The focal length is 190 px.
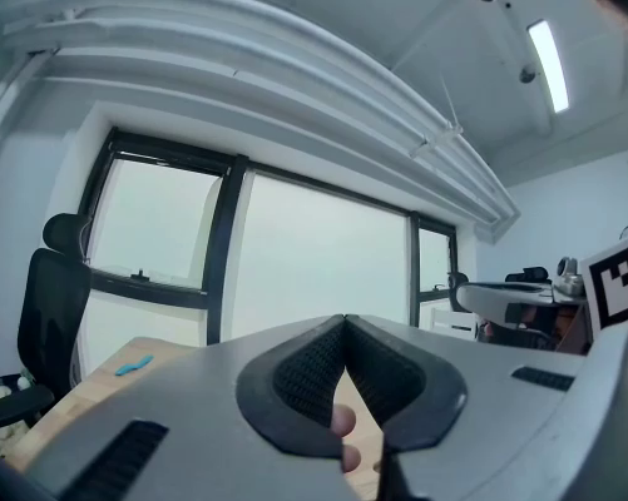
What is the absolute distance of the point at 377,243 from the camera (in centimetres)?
158.6

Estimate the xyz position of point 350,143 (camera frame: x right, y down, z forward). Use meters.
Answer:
(0.236, -0.728, 1.138)

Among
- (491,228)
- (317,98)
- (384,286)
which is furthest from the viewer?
(491,228)

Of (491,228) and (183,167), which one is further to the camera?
(491,228)

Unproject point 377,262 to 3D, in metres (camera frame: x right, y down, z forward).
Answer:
(0.546, 0.110, 1.568)

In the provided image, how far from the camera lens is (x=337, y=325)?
0.103 metres

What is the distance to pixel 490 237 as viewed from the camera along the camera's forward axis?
2162mm

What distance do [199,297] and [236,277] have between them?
9.40 inches

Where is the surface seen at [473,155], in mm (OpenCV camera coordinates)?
(1186, -689, 1006)

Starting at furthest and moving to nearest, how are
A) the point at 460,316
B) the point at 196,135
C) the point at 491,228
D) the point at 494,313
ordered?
the point at 491,228, the point at 460,316, the point at 196,135, the point at 494,313

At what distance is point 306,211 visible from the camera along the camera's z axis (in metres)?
1.342

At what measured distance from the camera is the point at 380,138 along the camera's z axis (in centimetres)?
106.6

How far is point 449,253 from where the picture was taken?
2034mm

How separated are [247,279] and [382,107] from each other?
4.278 feet

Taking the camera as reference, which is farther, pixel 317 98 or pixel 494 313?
pixel 317 98

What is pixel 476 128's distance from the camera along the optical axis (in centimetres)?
180.8

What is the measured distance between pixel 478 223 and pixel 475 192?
0.698m

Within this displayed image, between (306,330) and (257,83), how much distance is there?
3.795 feet

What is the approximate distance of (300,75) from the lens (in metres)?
0.670

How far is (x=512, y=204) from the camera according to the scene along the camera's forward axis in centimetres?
159.9

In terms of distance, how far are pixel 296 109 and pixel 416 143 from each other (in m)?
0.814

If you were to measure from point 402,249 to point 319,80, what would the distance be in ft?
5.125

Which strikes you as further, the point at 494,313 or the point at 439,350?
the point at 494,313
